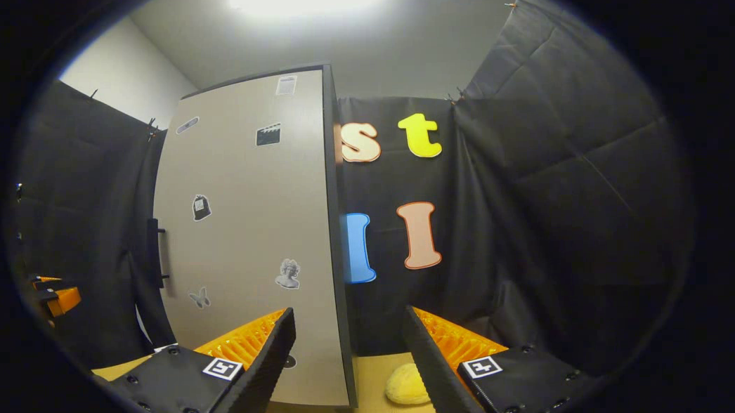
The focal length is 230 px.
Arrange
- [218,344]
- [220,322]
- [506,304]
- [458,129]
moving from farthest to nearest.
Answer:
[458,129] → [506,304] → [220,322] → [218,344]

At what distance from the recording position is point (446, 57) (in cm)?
113.3

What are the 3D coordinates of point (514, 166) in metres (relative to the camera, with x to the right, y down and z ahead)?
(0.529, -0.168, 0.666)

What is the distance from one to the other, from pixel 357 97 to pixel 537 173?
1.05m

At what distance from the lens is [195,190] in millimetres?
334

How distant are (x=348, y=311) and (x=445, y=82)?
61.32 inches

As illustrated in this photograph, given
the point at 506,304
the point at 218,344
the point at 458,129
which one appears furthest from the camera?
the point at 458,129

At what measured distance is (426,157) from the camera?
3.491ft

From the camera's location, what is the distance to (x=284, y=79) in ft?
1.32

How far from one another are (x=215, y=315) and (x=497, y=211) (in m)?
1.03

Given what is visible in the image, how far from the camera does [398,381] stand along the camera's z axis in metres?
0.45

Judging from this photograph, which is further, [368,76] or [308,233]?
[368,76]

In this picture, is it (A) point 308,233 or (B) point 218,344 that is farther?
(A) point 308,233

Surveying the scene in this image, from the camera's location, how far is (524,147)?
590 millimetres

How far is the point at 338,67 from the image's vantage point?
3.933ft

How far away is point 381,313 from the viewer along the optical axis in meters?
0.90

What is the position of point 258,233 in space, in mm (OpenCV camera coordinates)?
(-183, 51, 342)

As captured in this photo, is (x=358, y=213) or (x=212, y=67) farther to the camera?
(x=212, y=67)

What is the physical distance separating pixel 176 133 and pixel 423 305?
1.14 m

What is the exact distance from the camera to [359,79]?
1264mm

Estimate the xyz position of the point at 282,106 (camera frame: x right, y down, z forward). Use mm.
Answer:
(-166, -231, 385)

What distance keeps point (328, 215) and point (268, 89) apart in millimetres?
340

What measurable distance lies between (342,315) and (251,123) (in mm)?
447
